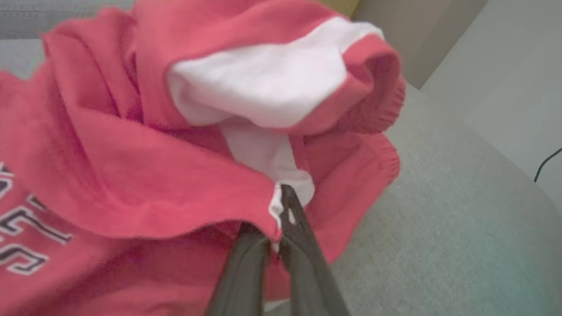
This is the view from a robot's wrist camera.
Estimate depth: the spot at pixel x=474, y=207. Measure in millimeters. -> Roughly 265 mm
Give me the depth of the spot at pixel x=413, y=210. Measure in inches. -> Roughly 8.4 in
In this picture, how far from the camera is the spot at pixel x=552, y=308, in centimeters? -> Roughly 20.3 cm
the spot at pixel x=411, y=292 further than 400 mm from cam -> No
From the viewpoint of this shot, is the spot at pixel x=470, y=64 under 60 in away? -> Yes
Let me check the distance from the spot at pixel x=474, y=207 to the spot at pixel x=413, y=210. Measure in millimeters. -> Roughly 104 mm
